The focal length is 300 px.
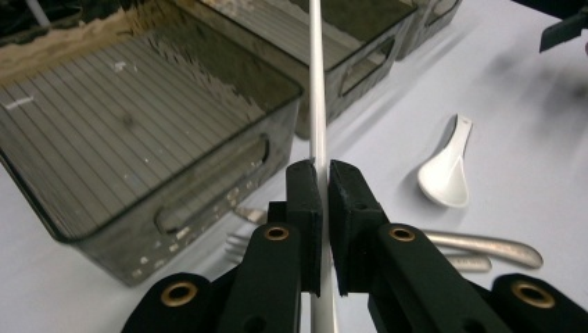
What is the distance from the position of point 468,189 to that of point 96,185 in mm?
296

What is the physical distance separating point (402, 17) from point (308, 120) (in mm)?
127

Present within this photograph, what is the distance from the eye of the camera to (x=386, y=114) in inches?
12.01

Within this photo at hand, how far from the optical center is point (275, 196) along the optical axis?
0.786ft

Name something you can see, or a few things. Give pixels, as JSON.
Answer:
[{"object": "white chopstick", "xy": [318, 104]}]

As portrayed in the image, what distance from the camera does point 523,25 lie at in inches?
17.19

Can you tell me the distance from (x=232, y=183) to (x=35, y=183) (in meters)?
0.155

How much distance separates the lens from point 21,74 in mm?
282

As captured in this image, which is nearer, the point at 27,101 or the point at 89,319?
the point at 89,319

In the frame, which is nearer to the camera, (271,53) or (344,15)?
(271,53)

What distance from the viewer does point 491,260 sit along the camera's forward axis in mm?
224

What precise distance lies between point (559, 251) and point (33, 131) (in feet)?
1.439

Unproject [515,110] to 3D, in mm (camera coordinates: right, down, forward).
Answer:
(244, -62, 329)

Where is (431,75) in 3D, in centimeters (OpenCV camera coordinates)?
(16.0, -10.6, 34.8)

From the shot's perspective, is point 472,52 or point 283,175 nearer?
point 283,175

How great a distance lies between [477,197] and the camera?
0.842 ft

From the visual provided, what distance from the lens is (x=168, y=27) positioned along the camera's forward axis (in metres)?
0.273

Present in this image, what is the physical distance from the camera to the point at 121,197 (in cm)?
22.6
